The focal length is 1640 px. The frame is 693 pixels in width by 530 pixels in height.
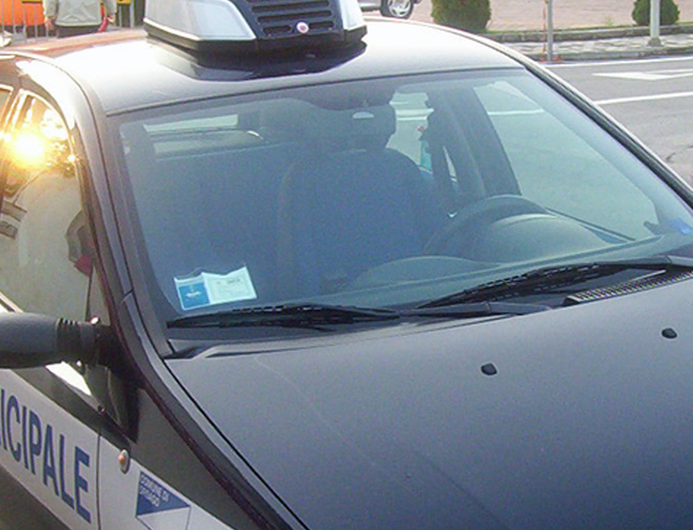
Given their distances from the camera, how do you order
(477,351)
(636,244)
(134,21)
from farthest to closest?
(134,21) → (636,244) → (477,351)

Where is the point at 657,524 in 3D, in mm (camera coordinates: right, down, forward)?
(561, 468, 2918)

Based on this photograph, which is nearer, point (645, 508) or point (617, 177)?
point (645, 508)

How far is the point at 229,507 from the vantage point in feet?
10.1

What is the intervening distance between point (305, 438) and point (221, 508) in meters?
0.21

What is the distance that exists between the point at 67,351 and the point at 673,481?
4.50 ft

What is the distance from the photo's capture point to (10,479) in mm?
4322

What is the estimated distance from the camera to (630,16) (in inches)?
1207

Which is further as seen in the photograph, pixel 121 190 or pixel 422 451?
pixel 121 190

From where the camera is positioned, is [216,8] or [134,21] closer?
[216,8]

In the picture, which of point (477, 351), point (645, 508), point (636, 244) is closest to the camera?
point (645, 508)

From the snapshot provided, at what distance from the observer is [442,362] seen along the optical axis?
3.44m

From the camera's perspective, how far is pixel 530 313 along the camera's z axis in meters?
3.69

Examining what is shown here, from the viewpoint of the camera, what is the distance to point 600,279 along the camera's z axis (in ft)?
12.8

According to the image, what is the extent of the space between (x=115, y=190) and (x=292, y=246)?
43 cm

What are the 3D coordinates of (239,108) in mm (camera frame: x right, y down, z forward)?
(-265, -388, 4169)

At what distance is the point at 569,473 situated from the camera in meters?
3.05

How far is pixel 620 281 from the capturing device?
388cm

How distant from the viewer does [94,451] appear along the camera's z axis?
3.68 meters

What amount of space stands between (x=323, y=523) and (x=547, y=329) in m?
0.88

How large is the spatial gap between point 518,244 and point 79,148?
110 centimetres

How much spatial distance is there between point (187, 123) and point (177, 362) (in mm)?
845

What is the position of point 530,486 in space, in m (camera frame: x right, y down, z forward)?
(0.34, 0.41, 3.01)
